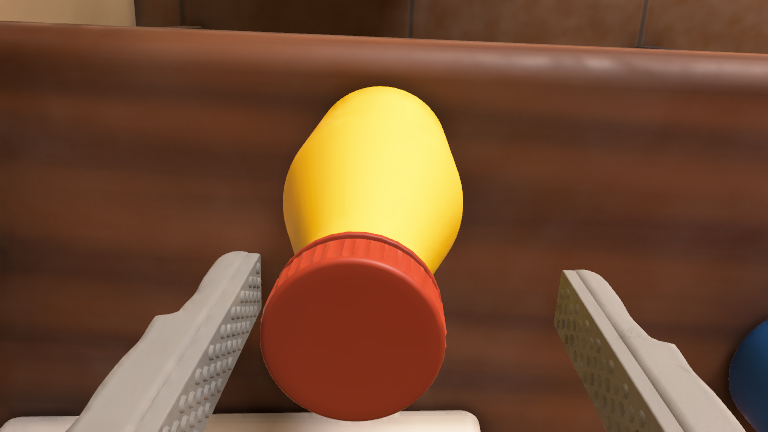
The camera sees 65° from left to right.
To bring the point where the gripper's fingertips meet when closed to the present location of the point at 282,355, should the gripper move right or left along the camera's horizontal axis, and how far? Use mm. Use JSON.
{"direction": "left", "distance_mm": 25}

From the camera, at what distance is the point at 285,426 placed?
291 mm

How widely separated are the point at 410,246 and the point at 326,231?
0.018 meters

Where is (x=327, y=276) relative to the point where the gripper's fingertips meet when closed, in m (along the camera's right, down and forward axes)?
(-0.017, -0.010, -0.062)

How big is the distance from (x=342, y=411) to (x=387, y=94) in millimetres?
138

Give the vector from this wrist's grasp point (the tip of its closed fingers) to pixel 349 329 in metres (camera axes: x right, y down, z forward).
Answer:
(-0.013, 0.000, -0.059)

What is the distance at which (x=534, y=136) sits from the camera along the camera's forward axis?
25.7cm

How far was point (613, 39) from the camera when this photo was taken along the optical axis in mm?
1005

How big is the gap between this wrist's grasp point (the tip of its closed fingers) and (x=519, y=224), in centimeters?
11.7

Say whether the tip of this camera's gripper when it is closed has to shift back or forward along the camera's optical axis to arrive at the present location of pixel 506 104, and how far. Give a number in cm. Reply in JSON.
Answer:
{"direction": "forward", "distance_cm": 8.6}

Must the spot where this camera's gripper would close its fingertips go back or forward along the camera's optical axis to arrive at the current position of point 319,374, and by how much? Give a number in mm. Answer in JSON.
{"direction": "back", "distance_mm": 56}

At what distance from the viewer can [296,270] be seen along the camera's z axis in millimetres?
106

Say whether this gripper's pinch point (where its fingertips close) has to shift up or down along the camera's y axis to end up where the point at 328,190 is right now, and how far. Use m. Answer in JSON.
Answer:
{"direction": "up", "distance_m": 0.026}

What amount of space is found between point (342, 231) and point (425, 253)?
2.4 centimetres

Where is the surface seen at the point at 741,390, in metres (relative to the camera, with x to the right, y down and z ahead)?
(0.162, 0.079, 0.275)

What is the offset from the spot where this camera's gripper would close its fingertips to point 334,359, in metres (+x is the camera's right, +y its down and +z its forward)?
(-0.016, 0.006, -0.057)

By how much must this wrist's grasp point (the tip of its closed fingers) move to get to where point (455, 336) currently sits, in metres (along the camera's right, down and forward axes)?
(0.027, 0.037, 0.121)

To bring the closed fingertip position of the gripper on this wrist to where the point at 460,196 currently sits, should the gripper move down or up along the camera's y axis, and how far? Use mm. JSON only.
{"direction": "up", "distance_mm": 26}

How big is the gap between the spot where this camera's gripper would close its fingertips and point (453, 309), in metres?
0.122

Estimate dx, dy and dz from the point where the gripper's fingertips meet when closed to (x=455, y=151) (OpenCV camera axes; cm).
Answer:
(2.4, -4.8, 9.3)
